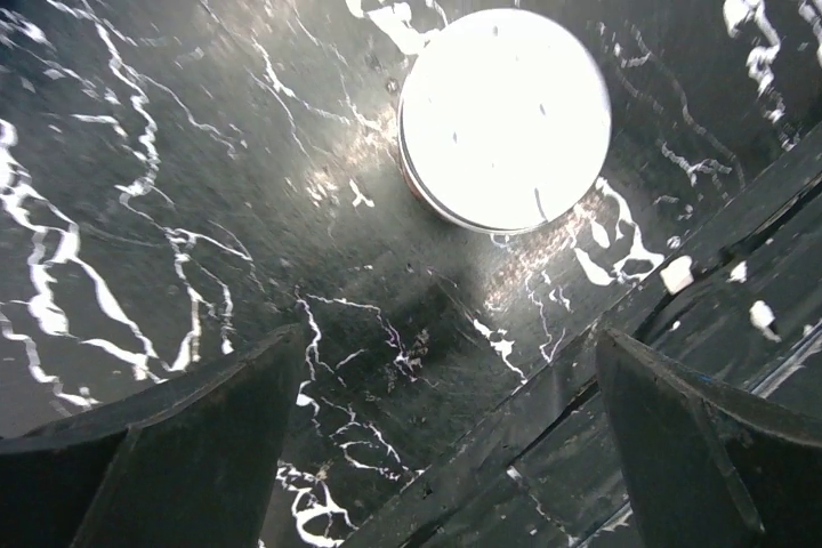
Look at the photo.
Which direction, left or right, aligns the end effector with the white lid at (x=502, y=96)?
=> right
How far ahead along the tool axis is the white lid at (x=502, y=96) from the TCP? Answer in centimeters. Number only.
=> 9.0
